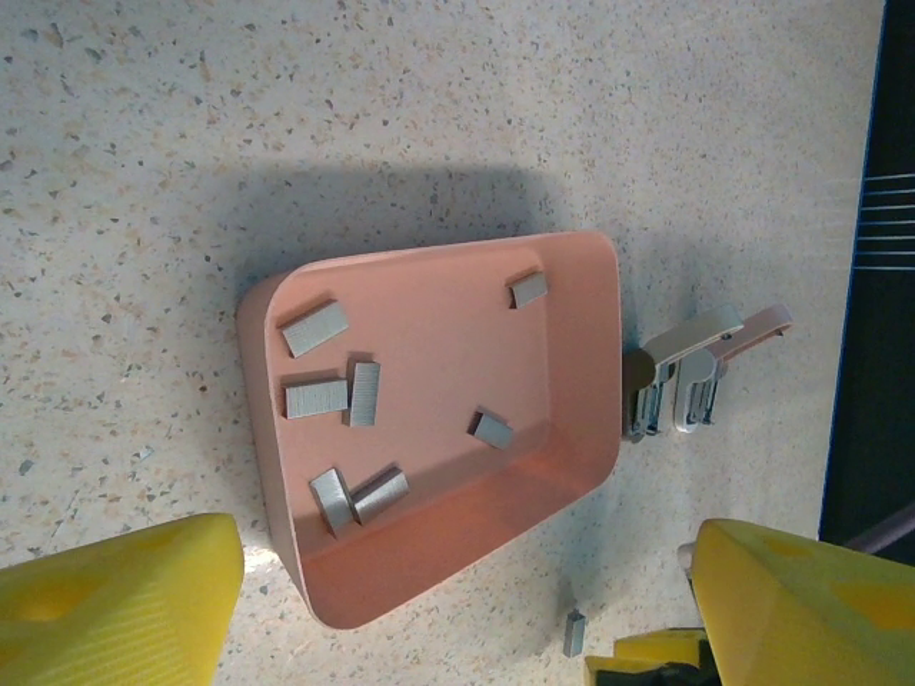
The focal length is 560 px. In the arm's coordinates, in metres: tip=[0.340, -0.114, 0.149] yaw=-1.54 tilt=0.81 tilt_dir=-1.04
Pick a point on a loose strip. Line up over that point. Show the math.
Loose strip: at (575, 630)
Spot straight below the gripper: (203, 406)
Error right in the image ≈ 0.217 m
Error up in the image ≈ -0.181 m
Image right, in the arm's axes = (cos(yaw), sin(yaw)) = (cos(-1.54), sin(-1.54)) = (0.031, -1.000)
Image up, in the arm's axes = (-sin(yaw), cos(yaw)) = (1.000, 0.031)
Move = error right × image right + error up × image up = 0.217 × (0.031, -1.000) + (-0.181) × (1.000, 0.031) = (-0.174, -0.223) m
New position = tip + move = (0.340, -0.114) + (-0.174, -0.223) = (0.166, -0.337) m
Length of the move = √((-0.174)² + (-0.223)²) = 0.283 m
Lined up before the move (within 0.02 m)? 0.283 ≥ 0.02, so no
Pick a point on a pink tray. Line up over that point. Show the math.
Pink tray: at (572, 257)
Spot straight below the gripper: (203, 406)
Error right in the image ≈ 0.176 m
Error up in the image ≈ 0.055 m
Image right, in the arm's axes = (cos(yaw), sin(yaw)) = (cos(-1.54), sin(-1.54)) = (0.031, -1.000)
Image up, in the arm's axes = (-sin(yaw), cos(yaw)) = (1.000, 0.031)
Move = error right × image right + error up × image up = 0.176 × (0.031, -1.000) + 0.055 × (1.000, 0.031) = (0.060, -0.174) m
New position = tip + move = (0.340, -0.114) + (0.060, -0.174) = (0.400, -0.288) m
Length of the move = √(0.060² + (-0.174)²) = 0.184 m
Lined up before the move (within 0.02 m)? 0.184 ≥ 0.02, so no
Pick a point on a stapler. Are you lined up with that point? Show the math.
Stapler: at (686, 380)
Spot straight below the gripper: (203, 406)
Error right in the image ≈ 0.336 m
Error up in the image ≈ -0.031 m (measured parallel to the ground, though from here the point appears above the landing spot)
Image right, in the arm's axes = (cos(yaw), sin(yaw)) = (cos(-1.54), sin(-1.54)) = (0.031, -1.000)
Image up, in the arm's axes = (-sin(yaw), cos(yaw)) = (1.000, 0.031)
Move = error right × image right + error up × image up = 0.336 × (0.031, -1.000) + (-0.031) × (1.000, 0.031) = (-0.021, -0.337) m
New position = tip + move = (0.340, -0.114) + (-0.021, -0.337) = (0.319, -0.451) m
Length of the move = √((-0.021)² + (-0.337)²) = 0.338 m
Lined up (within 0.02 m)? 0.338 ≥ 0.02, so no
